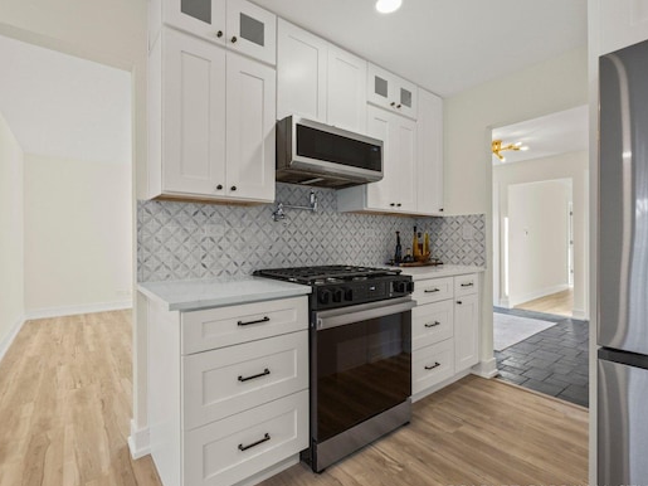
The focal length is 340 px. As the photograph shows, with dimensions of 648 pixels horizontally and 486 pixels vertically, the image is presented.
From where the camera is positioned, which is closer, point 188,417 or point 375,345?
point 188,417

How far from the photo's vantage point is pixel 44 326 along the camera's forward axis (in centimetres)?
445

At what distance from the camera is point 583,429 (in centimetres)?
223

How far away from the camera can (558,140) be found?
481 centimetres

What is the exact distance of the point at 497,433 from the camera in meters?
2.17

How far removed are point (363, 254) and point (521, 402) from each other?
1.60 metres

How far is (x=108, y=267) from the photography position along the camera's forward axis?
5682mm

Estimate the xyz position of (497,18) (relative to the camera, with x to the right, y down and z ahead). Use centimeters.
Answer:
(109, -142, 220)

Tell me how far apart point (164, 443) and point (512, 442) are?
6.40 ft

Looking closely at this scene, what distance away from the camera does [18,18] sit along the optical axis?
1.46 meters

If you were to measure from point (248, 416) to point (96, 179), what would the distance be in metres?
5.66

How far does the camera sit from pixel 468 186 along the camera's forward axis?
3.18m

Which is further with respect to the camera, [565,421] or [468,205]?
[468,205]

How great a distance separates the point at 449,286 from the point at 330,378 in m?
1.37

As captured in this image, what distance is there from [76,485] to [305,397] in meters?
1.19

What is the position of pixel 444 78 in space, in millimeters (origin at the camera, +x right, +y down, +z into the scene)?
(1027, -1418, 2968)

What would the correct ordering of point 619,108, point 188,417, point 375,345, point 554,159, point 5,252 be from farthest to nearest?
point 554,159
point 5,252
point 375,345
point 188,417
point 619,108

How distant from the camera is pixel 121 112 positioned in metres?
3.54

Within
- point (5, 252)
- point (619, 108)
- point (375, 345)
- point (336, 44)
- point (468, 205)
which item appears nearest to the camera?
point (619, 108)

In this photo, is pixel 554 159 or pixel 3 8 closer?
pixel 3 8

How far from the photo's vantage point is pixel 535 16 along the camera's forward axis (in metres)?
2.19

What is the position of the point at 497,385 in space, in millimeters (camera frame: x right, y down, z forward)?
(1402, 1164, 2874)

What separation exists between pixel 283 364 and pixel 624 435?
1.23 meters
